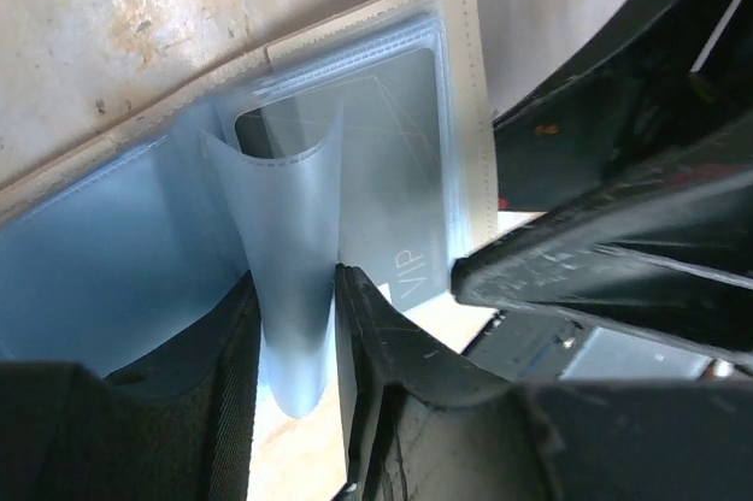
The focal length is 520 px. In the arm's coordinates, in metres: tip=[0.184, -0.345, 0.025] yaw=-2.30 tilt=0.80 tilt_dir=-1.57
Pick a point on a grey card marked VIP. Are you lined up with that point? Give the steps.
Grey card marked VIP: pixel (405, 152)
Going straight down, the gripper lands at: (303, 279)
Gap right in the image ≈ 0.025 m
Gap up in the image ≈ 0.037 m
Image right, in the arm's axes = (cos(yaw), sin(yaw)) = (cos(-2.30), sin(-2.30)) = (-0.666, -0.746)
Image up, in the arm's axes = (-sin(yaw), cos(yaw)) = (0.746, -0.666)
Move = gap right · image right + gap up · image up = 0.025 · (-0.666, -0.746) + 0.037 · (0.746, -0.666) = (0.011, -0.043) m
Goal = tip + move = (0.184, -0.345) + (0.011, -0.043) = (0.195, -0.388) m
Distance to move = √(0.011² + (-0.043)²) = 0.044 m
Lined up (within 0.02 m)? 0.044 ≥ 0.02, so no
